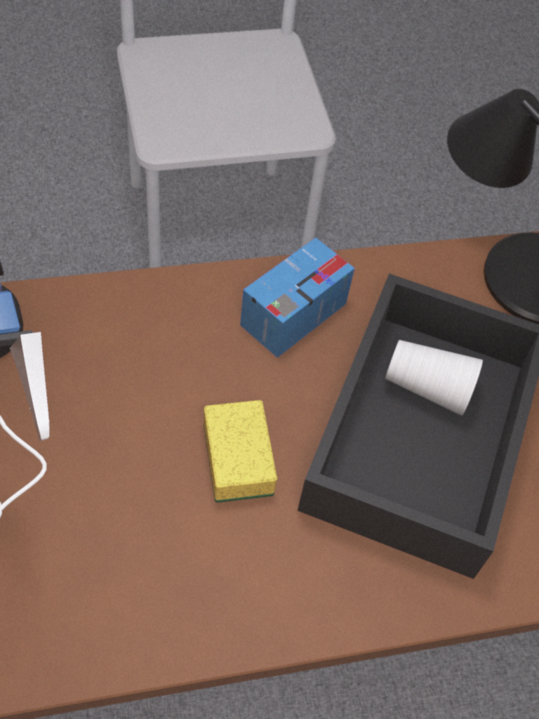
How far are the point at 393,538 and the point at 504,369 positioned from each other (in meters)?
0.28

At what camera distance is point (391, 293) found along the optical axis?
1.09 m

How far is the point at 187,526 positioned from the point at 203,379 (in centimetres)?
18.9

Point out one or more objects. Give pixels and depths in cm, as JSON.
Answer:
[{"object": "box", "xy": [295, 296], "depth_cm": 107.8}]

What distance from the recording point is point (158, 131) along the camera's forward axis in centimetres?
198.7

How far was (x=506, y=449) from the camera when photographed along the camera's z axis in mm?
993

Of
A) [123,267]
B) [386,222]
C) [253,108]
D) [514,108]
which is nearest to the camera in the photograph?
[514,108]

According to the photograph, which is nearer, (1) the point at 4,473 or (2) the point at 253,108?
(1) the point at 4,473

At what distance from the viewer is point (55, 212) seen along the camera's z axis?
244.5 cm

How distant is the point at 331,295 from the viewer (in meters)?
1.11

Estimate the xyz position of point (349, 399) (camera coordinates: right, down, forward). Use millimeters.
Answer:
(88, 44, 1010)

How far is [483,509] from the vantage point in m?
1.00

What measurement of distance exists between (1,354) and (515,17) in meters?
2.59

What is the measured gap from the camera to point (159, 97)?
2050 mm

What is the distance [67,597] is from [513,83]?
97.14 inches

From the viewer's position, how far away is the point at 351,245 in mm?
2464

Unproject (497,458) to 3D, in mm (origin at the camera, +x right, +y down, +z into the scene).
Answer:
(256, 111, 1033)
